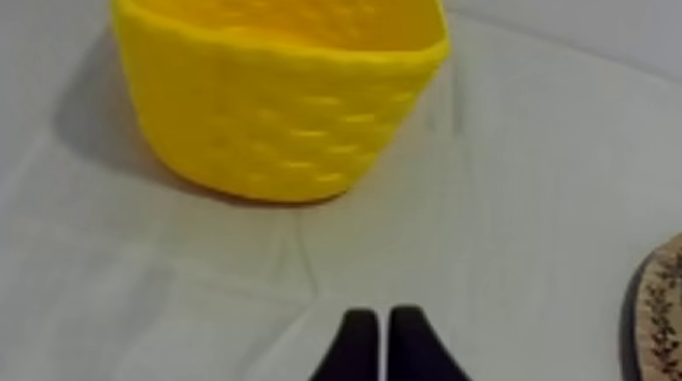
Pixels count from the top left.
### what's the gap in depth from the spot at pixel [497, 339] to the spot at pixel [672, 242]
3.0 inches

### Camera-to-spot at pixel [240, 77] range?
13.3 inches

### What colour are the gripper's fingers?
Black.

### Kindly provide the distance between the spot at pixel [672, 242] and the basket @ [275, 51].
12.4 inches

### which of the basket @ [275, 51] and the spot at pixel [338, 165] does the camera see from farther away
The spot at pixel [338, 165]

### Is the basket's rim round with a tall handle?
No, no handle is visible.

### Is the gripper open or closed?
The gripper looks nearly closed, with only a thin gap between its fingers.

